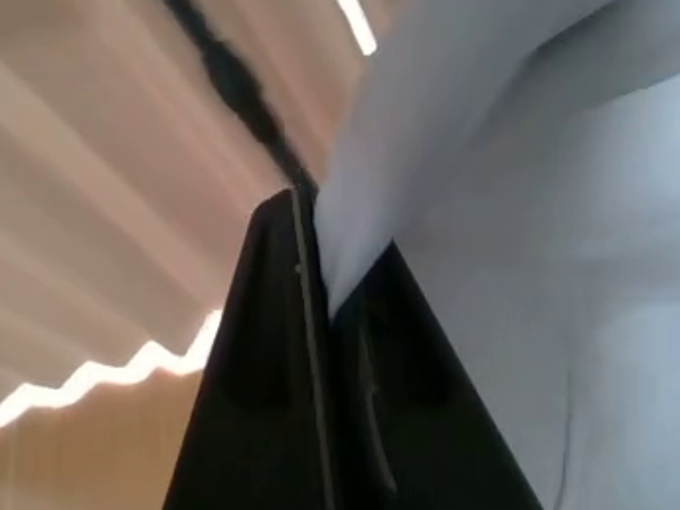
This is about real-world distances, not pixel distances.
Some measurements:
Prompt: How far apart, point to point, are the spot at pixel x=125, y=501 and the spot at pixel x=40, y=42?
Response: 90.3 cm

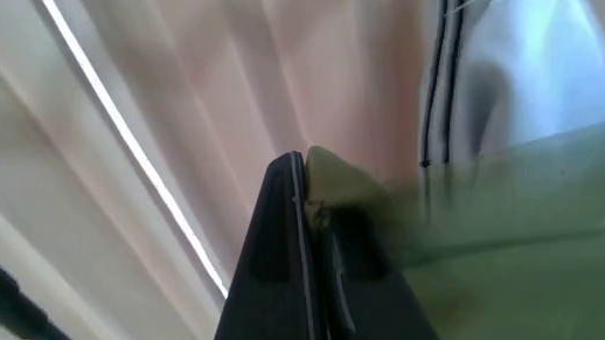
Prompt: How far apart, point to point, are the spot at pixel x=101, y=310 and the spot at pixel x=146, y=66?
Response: 41.5 cm

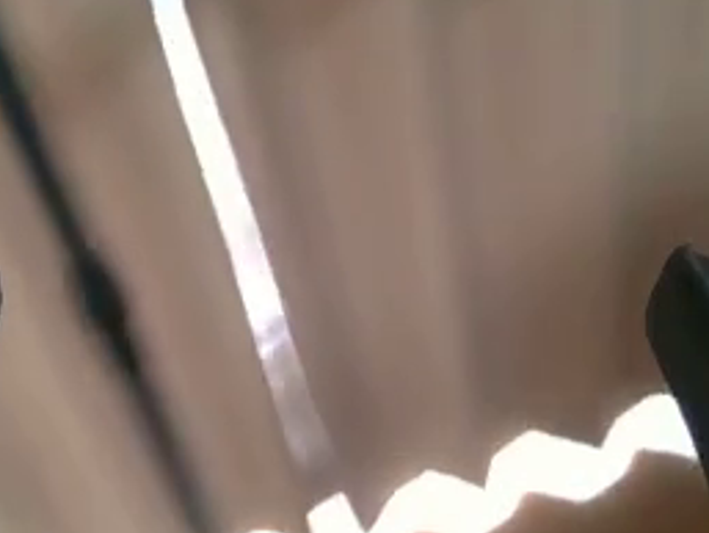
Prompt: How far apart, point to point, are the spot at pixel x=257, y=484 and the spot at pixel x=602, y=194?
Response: 47.1 cm

